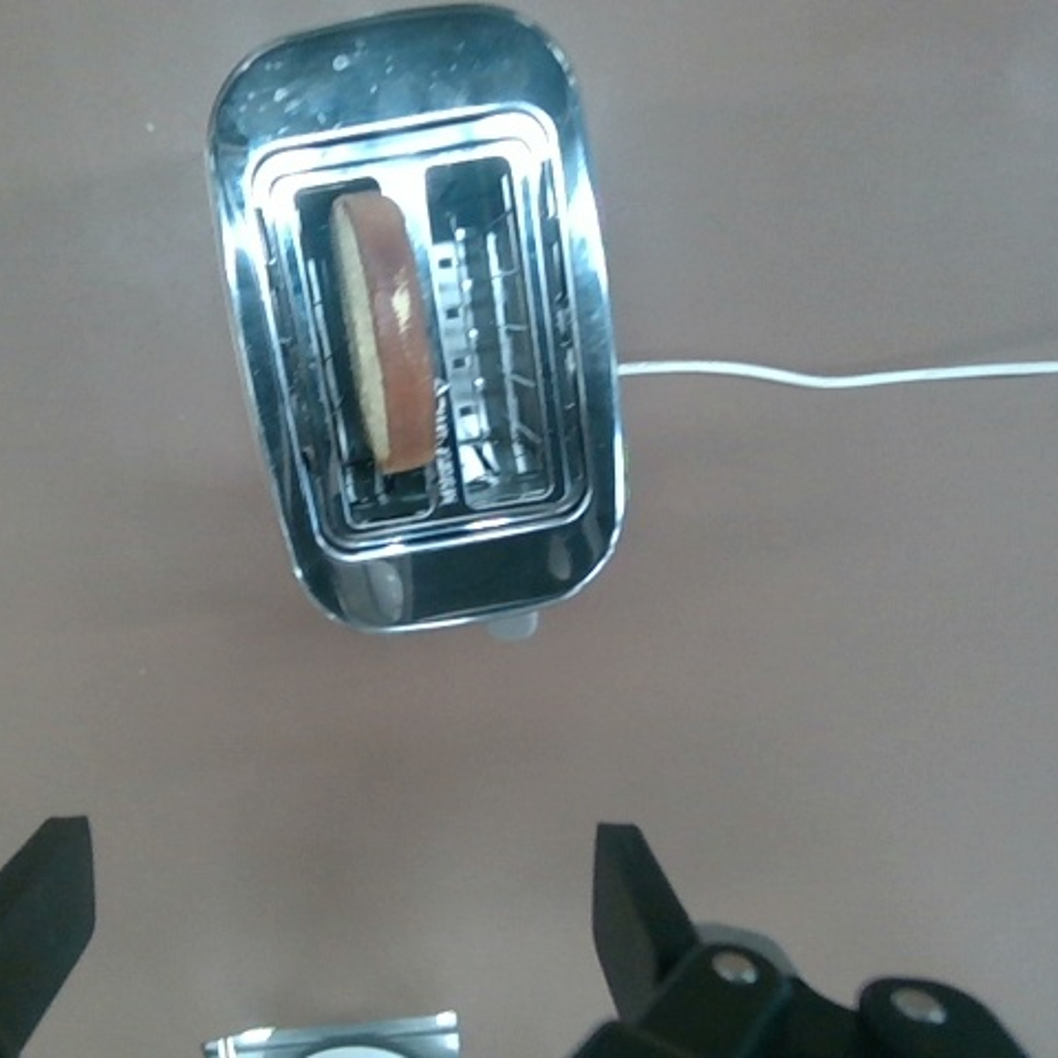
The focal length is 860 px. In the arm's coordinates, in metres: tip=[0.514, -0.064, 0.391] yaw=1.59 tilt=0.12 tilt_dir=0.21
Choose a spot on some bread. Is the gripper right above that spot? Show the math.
Bread: pixel (382, 292)
Where the gripper would land: (367, 559)
Offset right in the picture ~ 0.007 m
Offset up in the picture ~ 0.109 m
Picture right, in the arm's axes = (cos(yaw), sin(yaw)) = (cos(1.59), sin(1.59)) = (-0.019, 1.000)
Picture up, in the arm's axes = (-sin(yaw), cos(yaw)) = (-1.000, -0.019)
Move = offset right * picture right + offset up * picture up = 0.007 * (-0.019, 1.000) + 0.109 * (-1.000, -0.019) = (-0.109, 0.005) m
Target = tip + move = (0.514, -0.064) + (-0.109, 0.005) = (0.405, -0.059) m
Distance to move = sqrt((-0.109)**2 + 0.005**2) = 0.109 m
Lined up (within 0.02 m)? 0.109 >= 0.02, so no
